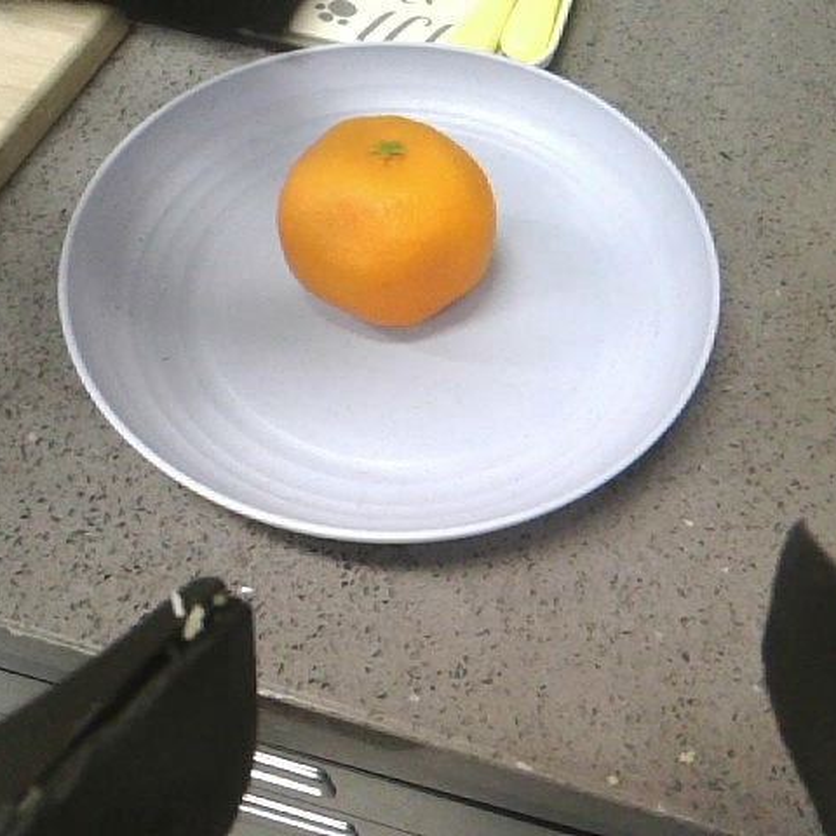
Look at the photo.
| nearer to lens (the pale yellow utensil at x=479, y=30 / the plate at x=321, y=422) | The plate. |
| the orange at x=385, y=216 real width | 7 centimeters. |
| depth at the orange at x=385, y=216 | 27 centimeters. |
